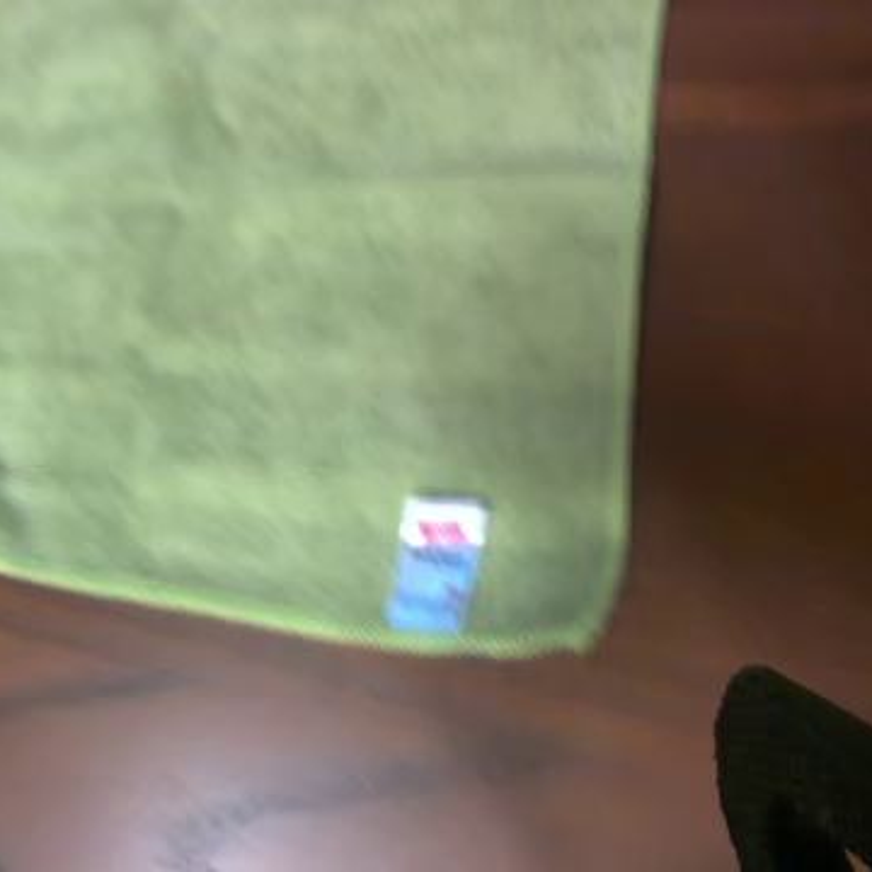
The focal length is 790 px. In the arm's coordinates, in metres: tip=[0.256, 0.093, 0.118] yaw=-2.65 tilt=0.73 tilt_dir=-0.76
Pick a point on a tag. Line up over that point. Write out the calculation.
Tag: pixel (434, 565)
Where the gripper would land: (462, 678)
Error right in the image ≈ -0.005 m
Error up in the image ≈ 0.030 m
Image right, in the arm's axes = (cos(yaw), sin(yaw)) = (cos(-2.65), sin(-2.65)) = (-0.882, -0.472)
Image up, in the arm's axes = (-sin(yaw), cos(yaw)) = (0.472, -0.882)
Move = error right * image right + error up * image up = -0.005 * (-0.882, -0.472) + 0.030 * (0.472, -0.882) = (0.019, -0.024) m
Goal = tip + move = (0.256, 0.093) + (0.019, -0.024) = (0.275, 0.069) m
Length of the move = sqrt(0.019^2 + (-0.024)^2) = 0.031 m
Lined up before the move (within 0.02 m)? 0.031 >= 0.02, so no
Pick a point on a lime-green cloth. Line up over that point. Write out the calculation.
Lime-green cloth: pixel (204, 289)
Where the gripper would land: (462, 678)
Error right in the image ≈ -0.079 m
Error up in the image ≈ 0.121 m
Image right, in the arm's axes = (cos(yaw), sin(yaw)) = (cos(-2.65), sin(-2.65)) = (-0.882, -0.472)
Image up, in the arm's axes = (-sin(yaw), cos(yaw)) = (0.472, -0.882)
Move = error right * image right + error up * image up = -0.079 * (-0.882, -0.472) + 0.121 * (0.472, -0.882) = (0.127, -0.069) m
Goal = tip + move = (0.256, 0.093) + (0.127, -0.069) = (0.383, 0.024) m
Length of the move = sqrt(0.127^2 + (-0.069)^2) = 0.145 m
Lined up before the move (within 0.02 m)? 0.145 >= 0.02, so no
